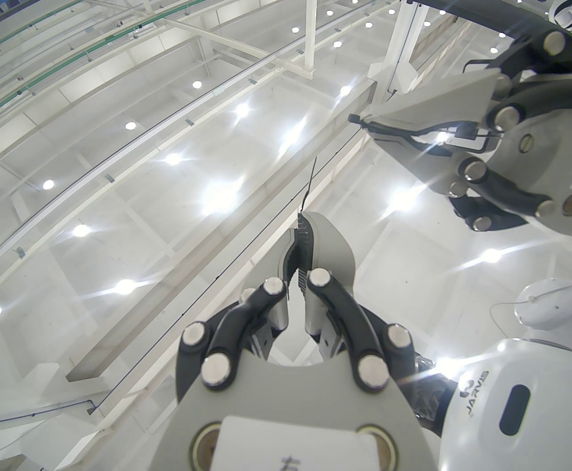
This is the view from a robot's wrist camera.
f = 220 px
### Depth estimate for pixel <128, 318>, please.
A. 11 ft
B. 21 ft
A. 11 ft

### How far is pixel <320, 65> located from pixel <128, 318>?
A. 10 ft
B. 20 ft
B. 20 ft

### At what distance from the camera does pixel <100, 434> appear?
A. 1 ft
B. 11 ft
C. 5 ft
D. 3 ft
B. 11 ft

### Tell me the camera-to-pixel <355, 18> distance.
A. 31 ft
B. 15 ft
B. 15 ft

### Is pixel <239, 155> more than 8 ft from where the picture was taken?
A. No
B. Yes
B. Yes

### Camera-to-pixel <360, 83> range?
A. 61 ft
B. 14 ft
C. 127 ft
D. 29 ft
B. 14 ft

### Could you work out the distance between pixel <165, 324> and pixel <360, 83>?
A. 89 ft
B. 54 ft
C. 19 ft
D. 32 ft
C. 19 ft

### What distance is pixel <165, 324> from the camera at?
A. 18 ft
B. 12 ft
B. 12 ft

